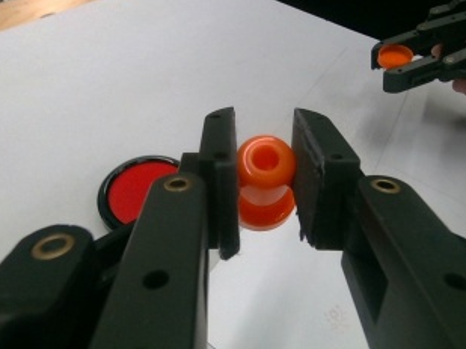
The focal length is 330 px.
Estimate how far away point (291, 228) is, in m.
0.229
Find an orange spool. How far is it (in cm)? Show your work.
Pixel: (264, 154)
Endpoints: (266, 136), (266, 230)
Size in the image = 230 − 136 = 94 px
Actual size ≈ 3.2 cm
Distance from the camera = focal length × actual size ÷ size in the image = 330 × 3.2 ÷ 94 = 11.2 cm
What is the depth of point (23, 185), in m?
0.219
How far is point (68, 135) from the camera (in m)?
0.254
